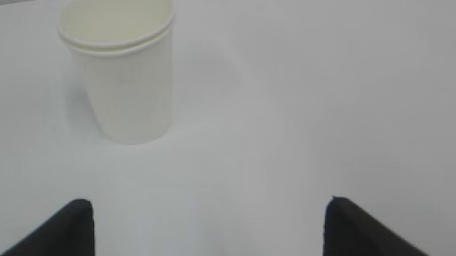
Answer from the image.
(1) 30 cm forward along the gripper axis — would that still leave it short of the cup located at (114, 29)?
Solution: no
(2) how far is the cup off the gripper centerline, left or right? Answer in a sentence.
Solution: For the fingers to line up with the cup, the hand should shift 6.3 cm left.
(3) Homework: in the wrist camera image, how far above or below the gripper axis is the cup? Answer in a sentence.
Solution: The tool-frame vertical offset from the gripper line to the cup comes out to 3.3 cm up.
